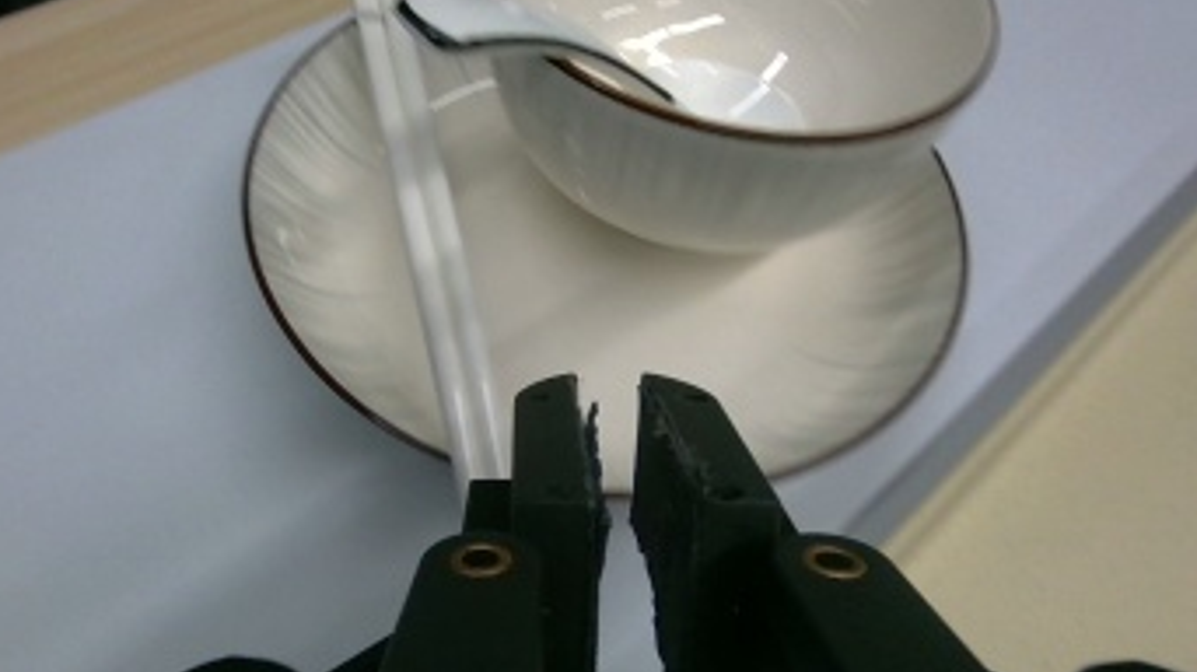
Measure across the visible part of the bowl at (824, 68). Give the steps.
Physical size ≈ 9.1 cm
Edges: (509, 112), (953, 112)
Apparent size = 953 - 509 = 444 px
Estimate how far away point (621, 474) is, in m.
0.175
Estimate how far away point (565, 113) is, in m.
0.153
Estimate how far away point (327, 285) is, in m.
0.189
